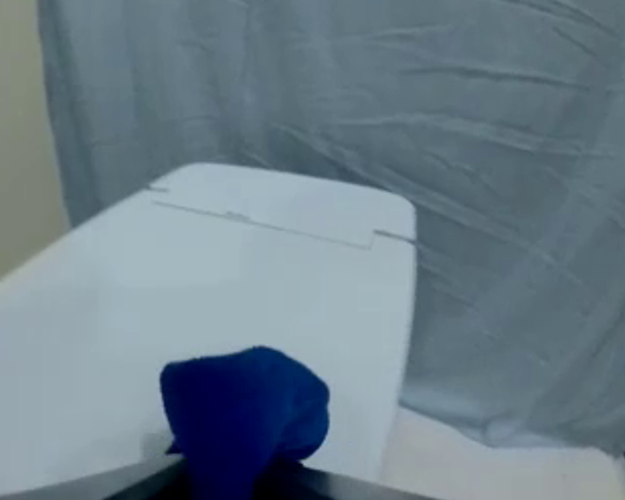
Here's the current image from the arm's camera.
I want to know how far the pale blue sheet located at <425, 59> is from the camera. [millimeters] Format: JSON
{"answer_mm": 468}
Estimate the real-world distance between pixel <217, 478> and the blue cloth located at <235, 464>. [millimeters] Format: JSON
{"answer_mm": 7}
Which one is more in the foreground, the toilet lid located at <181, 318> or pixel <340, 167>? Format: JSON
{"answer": "toilet lid located at <181, 318>"}
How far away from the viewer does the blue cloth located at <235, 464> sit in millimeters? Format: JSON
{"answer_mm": 77}
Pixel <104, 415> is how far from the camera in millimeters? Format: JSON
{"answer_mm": 140}
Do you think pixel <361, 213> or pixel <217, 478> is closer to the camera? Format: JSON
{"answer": "pixel <217, 478>"}
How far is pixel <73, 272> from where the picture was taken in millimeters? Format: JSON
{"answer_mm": 245}
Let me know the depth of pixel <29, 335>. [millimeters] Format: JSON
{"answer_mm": 172}
